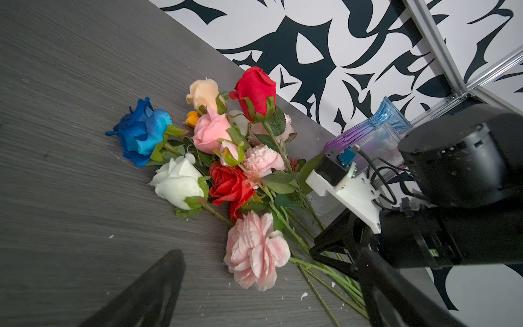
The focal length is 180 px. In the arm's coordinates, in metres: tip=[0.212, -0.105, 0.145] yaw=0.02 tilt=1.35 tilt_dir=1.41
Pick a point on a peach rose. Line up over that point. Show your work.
Peach rose: at (204, 87)
Where the gripper would land: (175, 310)
Error right in the picture ≈ -0.064 m (as if seen from straight overhead; perspective puts the point's pixel right of the landing spot)
Error up in the picture ≈ 0.217 m
Picture right, in the arm's axes = (cos(yaw), sin(yaw)) = (cos(0.02), sin(0.02)) = (1.000, 0.020)
Picture up, in the arm's axes = (-sin(yaw), cos(yaw)) = (-0.020, 1.000)
Move = error right × picture right + error up × picture up = -0.064 × (1.000, 0.020) + 0.217 × (-0.020, 1.000) = (-0.068, 0.216) m
Goal = tip + move = (0.212, -0.105) + (-0.068, 0.216) = (0.144, 0.111) m
Distance to move = √((-0.068)² + 0.216²) = 0.226 m
Lined up before moving (within 0.02 m)? 0.226 ≥ 0.02, so no
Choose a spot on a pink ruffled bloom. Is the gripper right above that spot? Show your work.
Pink ruffled bloom: at (258, 251)
Where the gripper would land: (175, 310)
Error right in the picture ≈ 0.056 m
Error up in the picture ≈ 0.045 m
Picture right, in the arm's axes = (cos(yaw), sin(yaw)) = (cos(0.02), sin(0.02)) = (1.000, 0.020)
Picture up, in the arm's axes = (-sin(yaw), cos(yaw)) = (-0.020, 1.000)
Move = error right × picture right + error up × picture up = 0.056 × (1.000, 0.020) + 0.045 × (-0.020, 1.000) = (0.055, 0.046) m
Goal = tip + move = (0.212, -0.105) + (0.055, 0.046) = (0.267, -0.059) m
Distance to move = √(0.055² + 0.046²) = 0.072 m
Lined up (within 0.02 m)? 0.072 ≥ 0.02, so no
